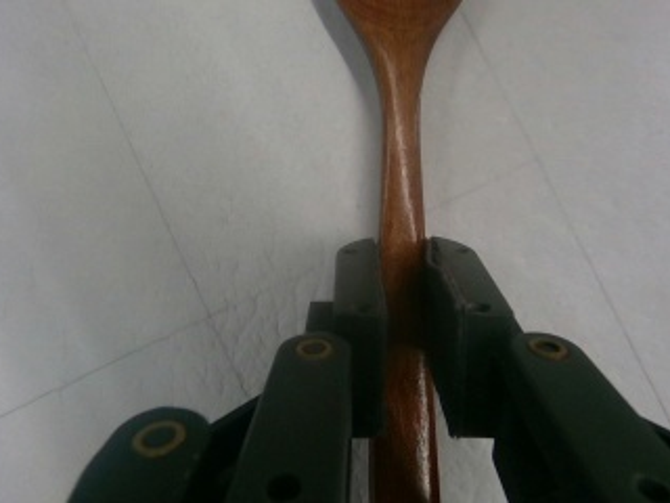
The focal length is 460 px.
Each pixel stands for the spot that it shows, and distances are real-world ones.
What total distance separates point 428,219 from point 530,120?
0.126 ft

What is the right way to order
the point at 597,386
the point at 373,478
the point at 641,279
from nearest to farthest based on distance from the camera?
the point at 597,386, the point at 373,478, the point at 641,279

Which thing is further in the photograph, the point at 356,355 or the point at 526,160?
the point at 526,160

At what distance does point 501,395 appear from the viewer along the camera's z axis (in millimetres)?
73

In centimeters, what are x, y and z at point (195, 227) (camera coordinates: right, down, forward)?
(-3.5, -0.6, 11.6)

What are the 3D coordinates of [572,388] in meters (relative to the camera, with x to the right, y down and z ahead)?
(0.032, 0.019, 0.060)

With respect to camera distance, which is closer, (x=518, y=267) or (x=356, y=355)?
(x=356, y=355)

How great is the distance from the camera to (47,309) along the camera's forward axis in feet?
0.39

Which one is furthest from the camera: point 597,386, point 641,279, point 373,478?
point 641,279

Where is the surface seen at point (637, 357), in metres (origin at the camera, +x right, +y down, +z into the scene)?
(0.077, 0.027, 0.110)

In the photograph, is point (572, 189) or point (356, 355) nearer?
point (356, 355)

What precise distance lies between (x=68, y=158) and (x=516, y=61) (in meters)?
0.12

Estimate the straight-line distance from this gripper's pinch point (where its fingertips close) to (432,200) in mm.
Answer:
23

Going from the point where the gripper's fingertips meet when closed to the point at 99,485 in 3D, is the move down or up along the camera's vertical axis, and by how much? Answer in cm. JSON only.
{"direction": "down", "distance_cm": 1.8}

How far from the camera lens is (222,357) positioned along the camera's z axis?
0.380 feet

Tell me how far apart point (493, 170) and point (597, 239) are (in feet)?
0.10

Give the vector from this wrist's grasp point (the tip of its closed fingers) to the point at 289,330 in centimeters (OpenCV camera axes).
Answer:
(-2.7, 1.1, 0.4)

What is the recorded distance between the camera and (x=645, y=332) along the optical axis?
11.0 cm

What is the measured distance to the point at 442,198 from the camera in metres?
0.11

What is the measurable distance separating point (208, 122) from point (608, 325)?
0.373ft

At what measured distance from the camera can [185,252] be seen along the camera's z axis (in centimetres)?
11.6

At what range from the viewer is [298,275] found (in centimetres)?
11.5

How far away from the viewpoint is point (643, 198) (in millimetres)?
112

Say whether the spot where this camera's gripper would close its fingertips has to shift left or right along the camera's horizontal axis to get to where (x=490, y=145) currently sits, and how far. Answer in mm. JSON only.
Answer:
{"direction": "right", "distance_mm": 24}

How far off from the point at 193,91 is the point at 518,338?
0.318 ft

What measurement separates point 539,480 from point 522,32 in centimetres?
10.5

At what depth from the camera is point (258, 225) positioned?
11.6 centimetres
